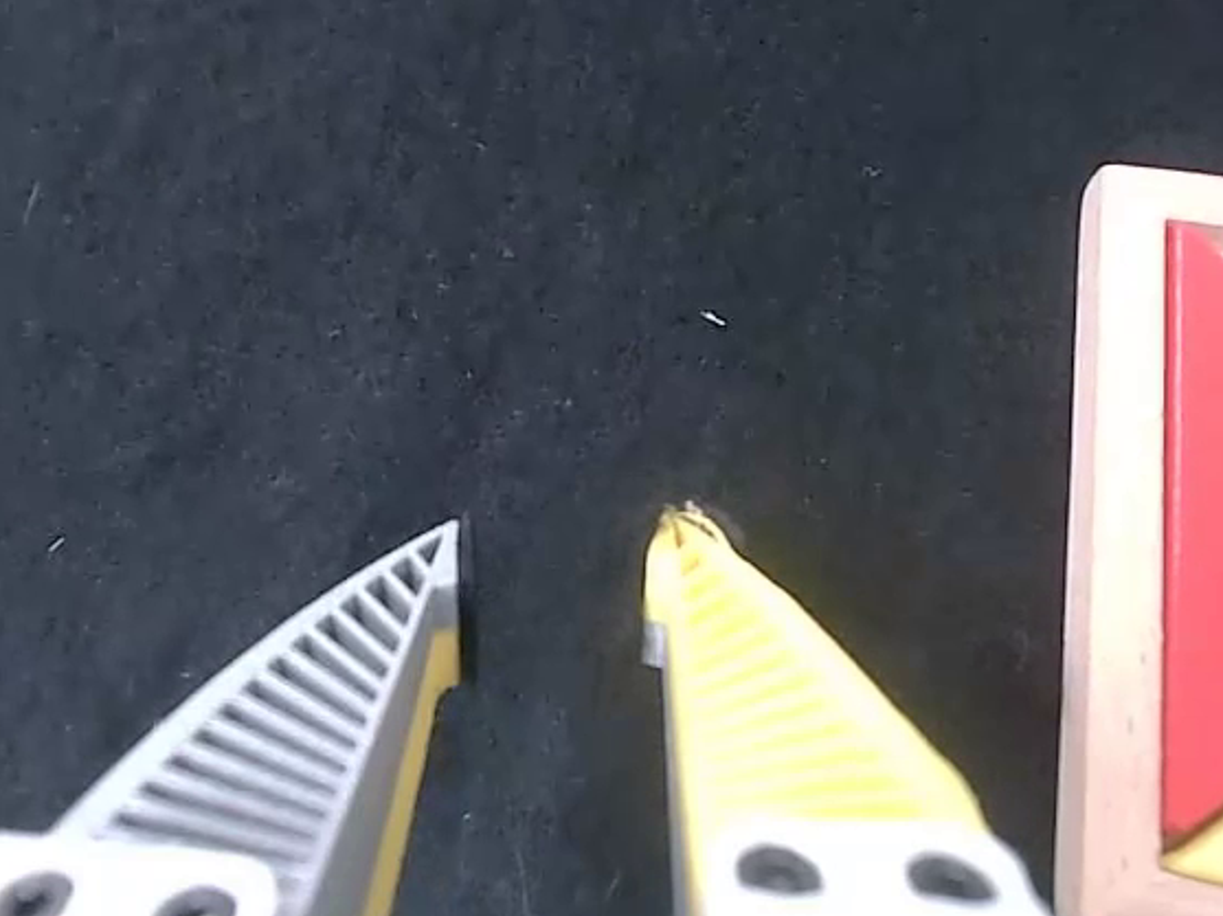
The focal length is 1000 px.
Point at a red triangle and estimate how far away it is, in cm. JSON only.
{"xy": [1202, 717], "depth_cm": 13.5}
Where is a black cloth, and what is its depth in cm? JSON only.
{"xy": [293, 218], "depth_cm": 18.9}
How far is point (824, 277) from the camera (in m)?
0.17
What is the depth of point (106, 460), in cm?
17.5
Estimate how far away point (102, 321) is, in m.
0.18
